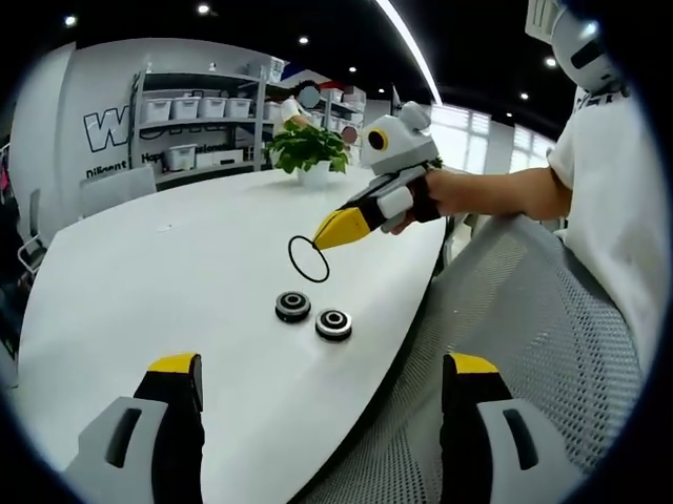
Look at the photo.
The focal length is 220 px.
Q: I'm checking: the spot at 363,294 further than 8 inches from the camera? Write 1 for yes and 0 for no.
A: 1
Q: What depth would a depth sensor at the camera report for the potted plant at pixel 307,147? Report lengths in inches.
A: 34
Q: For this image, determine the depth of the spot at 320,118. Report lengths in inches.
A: 130
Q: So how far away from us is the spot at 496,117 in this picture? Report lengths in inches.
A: 140
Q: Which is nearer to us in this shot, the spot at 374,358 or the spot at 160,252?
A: spot at 374,358
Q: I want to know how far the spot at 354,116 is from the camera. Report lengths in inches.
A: 168
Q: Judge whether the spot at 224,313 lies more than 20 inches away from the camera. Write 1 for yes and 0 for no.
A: 0
